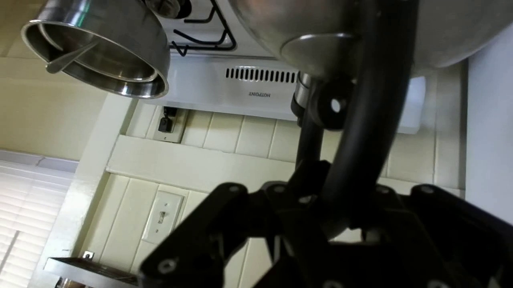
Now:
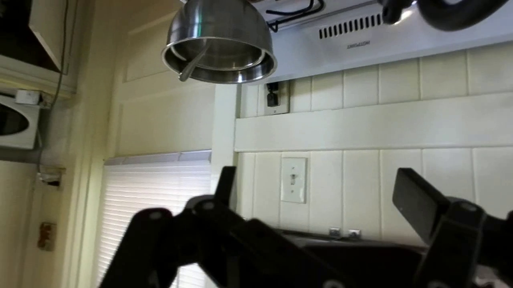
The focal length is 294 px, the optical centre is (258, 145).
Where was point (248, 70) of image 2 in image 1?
[137, 84]
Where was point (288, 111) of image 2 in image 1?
[179, 141]
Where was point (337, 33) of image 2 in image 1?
[243, 77]
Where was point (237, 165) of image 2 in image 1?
[104, 188]
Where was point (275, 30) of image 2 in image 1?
[182, 54]
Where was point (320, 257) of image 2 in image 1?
on the gripper
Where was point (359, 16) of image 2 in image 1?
[266, 68]
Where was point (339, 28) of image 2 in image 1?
[246, 73]
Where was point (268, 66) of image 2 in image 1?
[159, 87]
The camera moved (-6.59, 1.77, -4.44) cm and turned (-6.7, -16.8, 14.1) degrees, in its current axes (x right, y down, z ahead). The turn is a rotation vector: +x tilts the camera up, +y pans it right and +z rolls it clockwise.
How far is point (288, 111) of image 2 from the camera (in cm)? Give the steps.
Same point in image 1: (179, 141)
Lens distortion: small
Without the rotation = (179, 141) rotated by (6.7, 16.8, -14.1) degrees = (263, 116)
Disparity in x = 263 − 288 = -25 px
Pixels from centre = 263 − 258 = 5 px
Depth = (focal length × move right − pixels from centre × move ahead) / disparity = (294 × (-6.59) − 5 × (-4.44)) / (-25) = (-1937.46 − (-22.2)) / (-25) = -1915.26 / (-25) = 76.6 cm
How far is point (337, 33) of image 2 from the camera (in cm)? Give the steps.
Same point in image 1: (243, 77)
Lens distortion: small
Without the rotation = (243, 77) rotated by (6.7, 16.8, -14.1) degrees = (309, 33)
Disparity in x = 309 − 337 = -28 px
Pixels from centre = 309 − 258 = 51 px
Depth = (focal length × move right − pixels from centre × move ahead) / disparity = (294 × (-6.59) − 51 × (-4.44)) / (-28) = (-1937.46 − (-226.44)) / (-28) = -1711.02 / (-28) = 61.1 cm
